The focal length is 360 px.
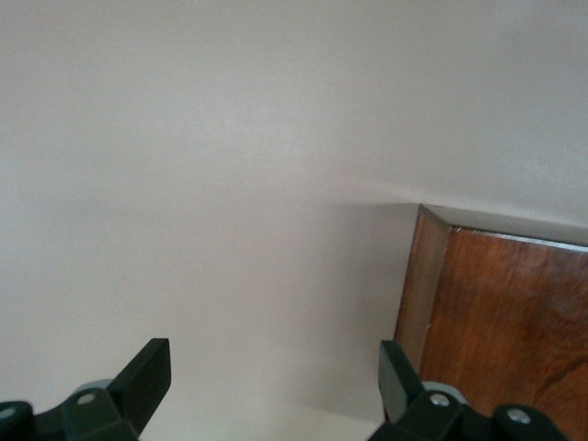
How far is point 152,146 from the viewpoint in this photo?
2.101 feet

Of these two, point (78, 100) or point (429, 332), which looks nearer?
point (429, 332)

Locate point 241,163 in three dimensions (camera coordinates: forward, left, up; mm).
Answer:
(616, 96, 106)

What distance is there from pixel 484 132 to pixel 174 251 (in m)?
0.56

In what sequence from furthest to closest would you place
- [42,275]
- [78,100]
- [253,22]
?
[42,275] → [78,100] → [253,22]

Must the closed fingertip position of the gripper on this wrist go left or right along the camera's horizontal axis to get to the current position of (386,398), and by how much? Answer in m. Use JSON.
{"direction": "right", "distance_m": 0.047}

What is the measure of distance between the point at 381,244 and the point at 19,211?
0.71 m

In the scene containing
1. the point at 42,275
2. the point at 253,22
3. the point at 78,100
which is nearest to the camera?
the point at 253,22

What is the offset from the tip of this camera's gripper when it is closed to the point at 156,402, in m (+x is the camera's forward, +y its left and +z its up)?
(-0.028, 0.044, -0.007)

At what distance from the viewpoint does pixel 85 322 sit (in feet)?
2.39

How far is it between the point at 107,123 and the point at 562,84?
0.74m

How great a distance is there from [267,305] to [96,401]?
55.4 cm

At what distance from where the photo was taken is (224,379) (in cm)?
69.1

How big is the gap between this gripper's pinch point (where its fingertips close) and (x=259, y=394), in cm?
58.6

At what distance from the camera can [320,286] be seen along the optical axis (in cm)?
62.5

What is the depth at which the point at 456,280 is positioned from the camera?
374 mm

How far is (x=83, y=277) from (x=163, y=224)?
216 mm

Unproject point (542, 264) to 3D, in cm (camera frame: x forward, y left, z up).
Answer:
(35.5, -24.7, -4.0)

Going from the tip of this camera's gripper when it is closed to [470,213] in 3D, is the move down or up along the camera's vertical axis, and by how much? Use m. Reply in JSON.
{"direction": "up", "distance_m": 0.078}

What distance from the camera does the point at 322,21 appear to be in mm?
556

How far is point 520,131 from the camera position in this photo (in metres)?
0.53

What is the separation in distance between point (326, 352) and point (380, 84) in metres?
0.47

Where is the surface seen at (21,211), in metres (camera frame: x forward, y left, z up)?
(0.714, 0.557, 0.026)

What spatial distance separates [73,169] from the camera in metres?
0.68

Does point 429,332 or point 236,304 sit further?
point 236,304

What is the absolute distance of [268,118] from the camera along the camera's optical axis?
595mm
